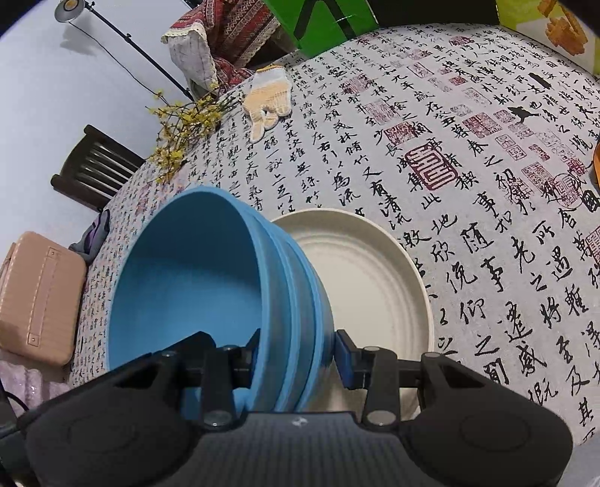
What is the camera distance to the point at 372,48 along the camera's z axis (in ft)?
1.248

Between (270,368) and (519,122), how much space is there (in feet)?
1.100

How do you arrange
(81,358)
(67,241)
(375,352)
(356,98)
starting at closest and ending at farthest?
(375,352) → (356,98) → (81,358) → (67,241)

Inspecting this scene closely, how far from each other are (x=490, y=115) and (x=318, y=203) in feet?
0.758

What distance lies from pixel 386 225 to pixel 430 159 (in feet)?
0.291

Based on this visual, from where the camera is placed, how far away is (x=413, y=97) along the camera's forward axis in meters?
0.287

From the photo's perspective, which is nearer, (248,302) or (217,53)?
(248,302)

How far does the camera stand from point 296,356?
3.98 inches

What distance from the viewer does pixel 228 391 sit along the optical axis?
7.1 centimetres

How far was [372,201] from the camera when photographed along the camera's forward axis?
259mm

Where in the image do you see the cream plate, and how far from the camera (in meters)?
[375,277], 0.201 meters

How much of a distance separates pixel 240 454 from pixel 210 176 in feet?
1.500

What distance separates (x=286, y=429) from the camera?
5.5 centimetres

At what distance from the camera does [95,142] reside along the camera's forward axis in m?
0.923

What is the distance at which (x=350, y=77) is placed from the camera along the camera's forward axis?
0.366 metres

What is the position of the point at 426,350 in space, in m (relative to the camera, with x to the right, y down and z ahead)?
(0.073, 0.047, 0.145)

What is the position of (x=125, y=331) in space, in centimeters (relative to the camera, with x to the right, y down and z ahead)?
(-11.9, 4.1, 15.8)

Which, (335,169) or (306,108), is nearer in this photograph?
(335,169)
